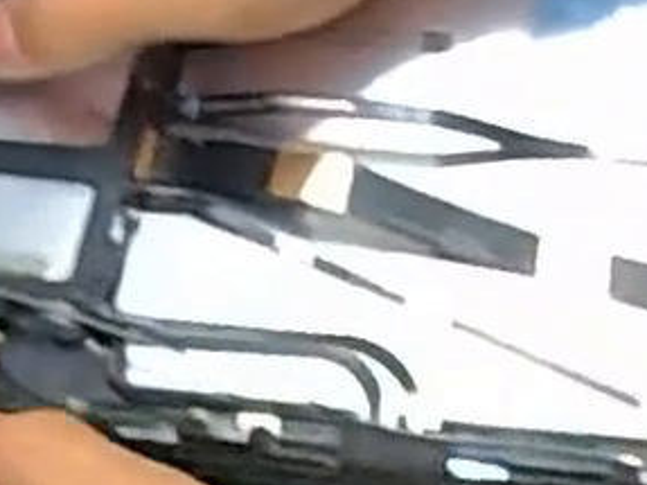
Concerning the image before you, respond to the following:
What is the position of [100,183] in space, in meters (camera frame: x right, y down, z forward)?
(-0.053, -0.014, 0.366)

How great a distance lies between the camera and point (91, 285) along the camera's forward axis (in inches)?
13.60

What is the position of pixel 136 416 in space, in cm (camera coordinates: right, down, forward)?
(-3.9, 3.6, 32.7)

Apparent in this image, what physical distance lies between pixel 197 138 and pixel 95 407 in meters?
0.076

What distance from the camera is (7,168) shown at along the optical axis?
14.58 inches

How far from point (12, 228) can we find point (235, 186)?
0.053m

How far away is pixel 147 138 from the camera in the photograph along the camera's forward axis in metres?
0.367

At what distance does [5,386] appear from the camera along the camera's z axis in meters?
0.333

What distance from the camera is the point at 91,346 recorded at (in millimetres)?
338

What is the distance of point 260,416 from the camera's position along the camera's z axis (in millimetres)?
324

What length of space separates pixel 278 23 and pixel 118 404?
9.9 centimetres

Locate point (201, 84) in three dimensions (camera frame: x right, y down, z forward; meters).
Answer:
(-0.030, -0.039, 0.375)

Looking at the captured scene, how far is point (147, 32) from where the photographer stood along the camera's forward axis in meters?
0.356

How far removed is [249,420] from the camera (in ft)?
1.060

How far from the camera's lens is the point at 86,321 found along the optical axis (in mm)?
337
